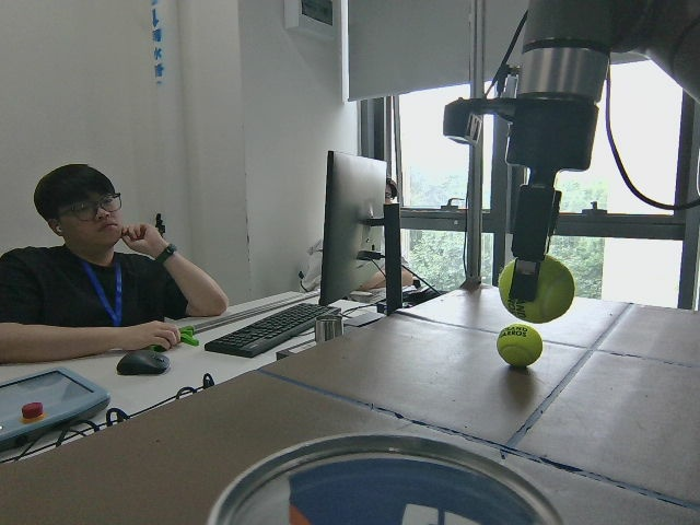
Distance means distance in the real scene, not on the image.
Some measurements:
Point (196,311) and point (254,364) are 472 mm apart.
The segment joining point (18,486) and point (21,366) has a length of 738 mm.
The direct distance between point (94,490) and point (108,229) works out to 983 mm.
